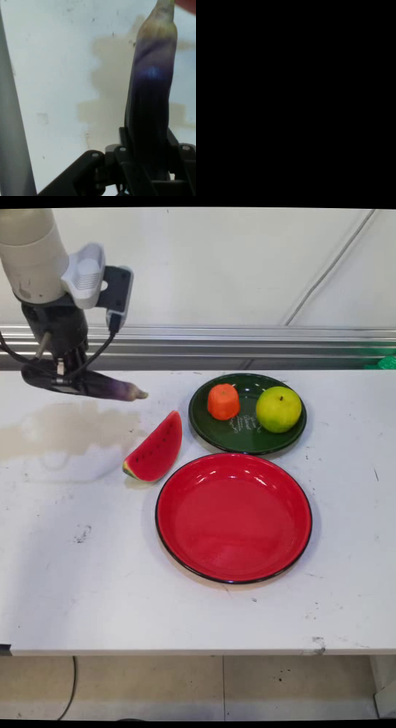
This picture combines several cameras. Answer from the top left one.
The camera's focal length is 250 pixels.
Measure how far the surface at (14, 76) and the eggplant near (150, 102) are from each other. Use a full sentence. The segment joining the surface at (14, 76) and the eggplant near (150, 102) has a length of 28.8 centimeters.
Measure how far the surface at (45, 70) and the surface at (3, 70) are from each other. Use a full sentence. The segment joining the surface at (45, 70) and the surface at (3, 70) has a length of 7.1 centimeters.
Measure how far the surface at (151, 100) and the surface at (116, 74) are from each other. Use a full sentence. The segment joining the surface at (151, 100) and the surface at (116, 74) has a length of 19.2 centimeters.
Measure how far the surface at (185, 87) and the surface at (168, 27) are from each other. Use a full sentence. The segment joining the surface at (185, 87) and the surface at (168, 27) has a length of 18.0 centimeters.
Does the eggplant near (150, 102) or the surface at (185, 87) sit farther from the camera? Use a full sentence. Of the eggplant near (150, 102) and the surface at (185, 87), the more distant from the viewpoint is the surface at (185, 87).
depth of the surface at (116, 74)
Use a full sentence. Seen from the camera, the surface at (116, 74) lies at a depth of 33.9 centimeters.
